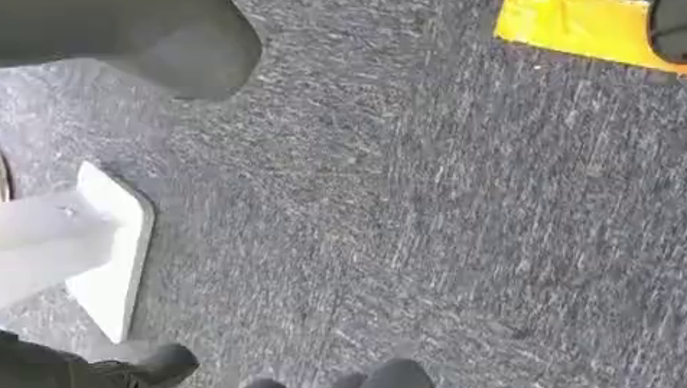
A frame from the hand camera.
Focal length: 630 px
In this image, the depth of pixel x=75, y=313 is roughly 157.4 centimeters.
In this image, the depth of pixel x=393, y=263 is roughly 96.9 centimeters.
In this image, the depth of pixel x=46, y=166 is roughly 179.2 centimeters.
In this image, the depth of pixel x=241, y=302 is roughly 120.4 centimeters.
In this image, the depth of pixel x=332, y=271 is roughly 105.0 centimeters.
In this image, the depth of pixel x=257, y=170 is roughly 117.6 centimeters.
